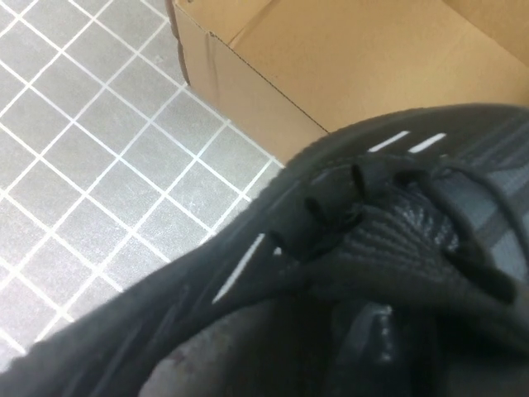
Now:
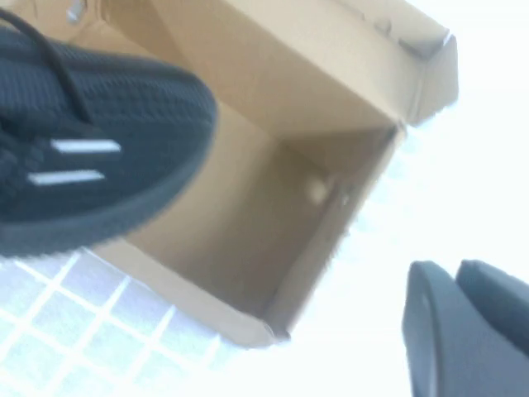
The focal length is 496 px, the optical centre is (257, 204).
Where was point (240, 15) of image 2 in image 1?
out of view
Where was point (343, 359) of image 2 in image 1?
out of view
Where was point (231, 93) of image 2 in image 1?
[501, 22]
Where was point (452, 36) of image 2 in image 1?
out of view
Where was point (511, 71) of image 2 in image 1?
out of view
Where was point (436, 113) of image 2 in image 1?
out of view
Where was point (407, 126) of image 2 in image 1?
out of view
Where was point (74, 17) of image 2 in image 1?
out of view
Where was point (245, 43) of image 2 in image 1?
out of view
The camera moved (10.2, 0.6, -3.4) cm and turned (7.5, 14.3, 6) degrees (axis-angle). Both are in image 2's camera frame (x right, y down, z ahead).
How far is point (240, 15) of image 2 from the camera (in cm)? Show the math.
Match in image 1: out of view, so can't triangulate
Depth by eye ≈ 40.4 cm
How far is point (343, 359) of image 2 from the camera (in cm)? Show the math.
Match in image 1: out of view, so can't triangulate
Depth by eye ≈ 46.4 cm
